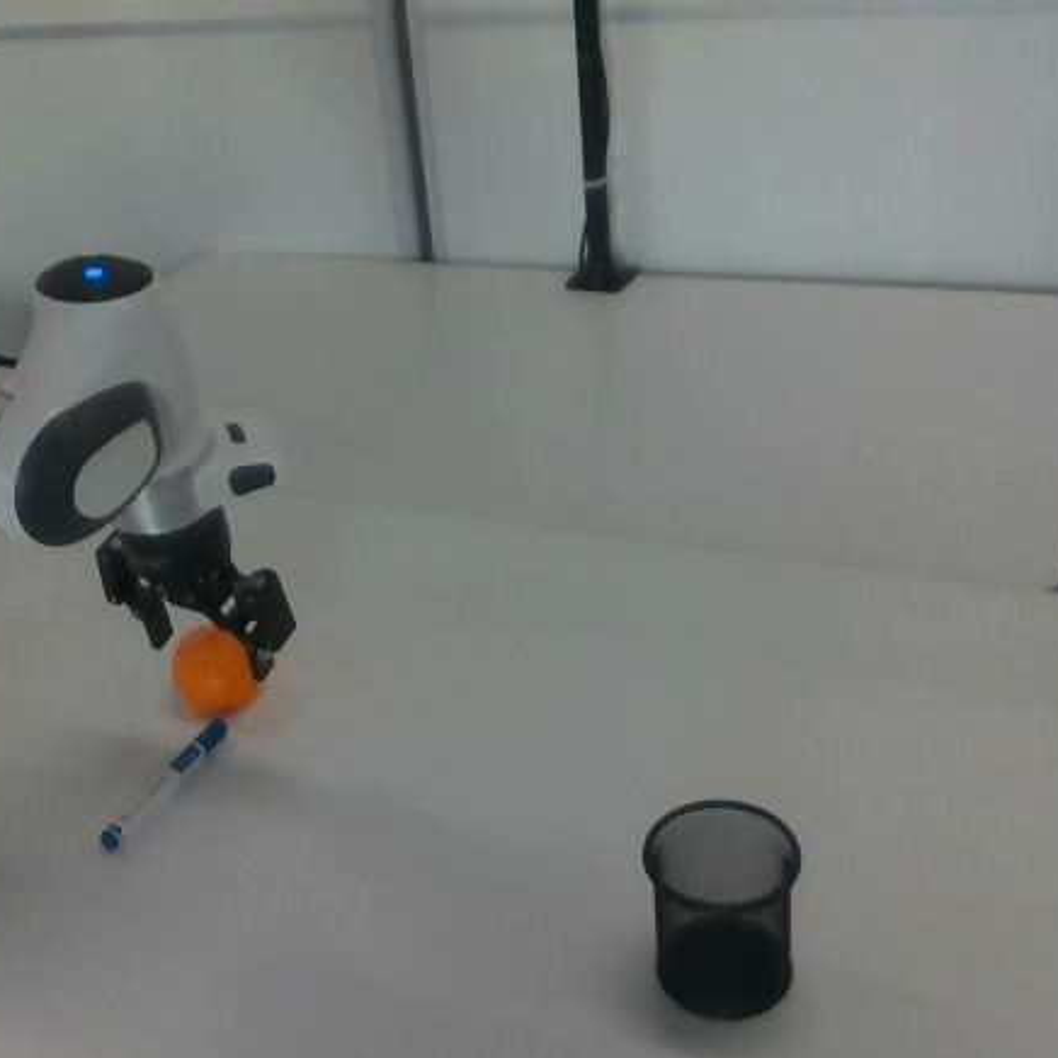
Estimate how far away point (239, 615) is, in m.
1.061
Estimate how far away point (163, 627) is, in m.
1.133
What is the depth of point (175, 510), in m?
0.965
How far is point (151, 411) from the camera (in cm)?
89.6
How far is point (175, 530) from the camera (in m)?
0.992
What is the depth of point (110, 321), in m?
0.860
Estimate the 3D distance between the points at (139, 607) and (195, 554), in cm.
11.7
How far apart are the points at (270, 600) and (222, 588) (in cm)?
3.6
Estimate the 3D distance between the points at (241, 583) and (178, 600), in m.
0.064
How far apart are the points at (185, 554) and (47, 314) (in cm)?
20.6
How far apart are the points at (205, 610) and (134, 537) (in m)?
0.088
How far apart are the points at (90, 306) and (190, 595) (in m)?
0.254
